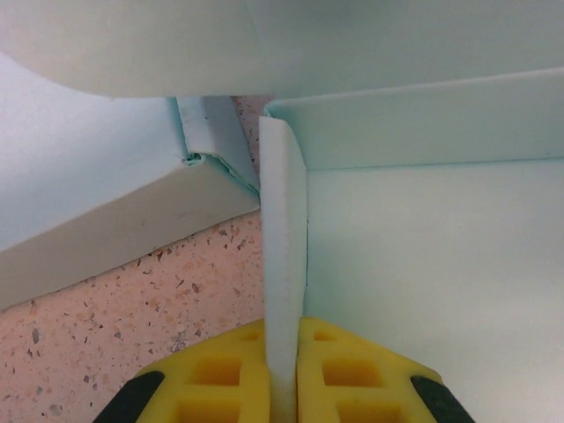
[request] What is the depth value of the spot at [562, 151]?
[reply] Looks like 8.9 cm.
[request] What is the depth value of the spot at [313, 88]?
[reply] Looks like 7.1 cm.
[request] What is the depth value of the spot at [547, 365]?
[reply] Looks like 8.7 cm.
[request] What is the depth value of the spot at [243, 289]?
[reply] Looks like 11.4 cm.
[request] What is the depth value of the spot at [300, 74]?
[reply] Looks like 6.7 cm.
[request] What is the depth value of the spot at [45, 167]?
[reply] Looks like 9.0 cm.
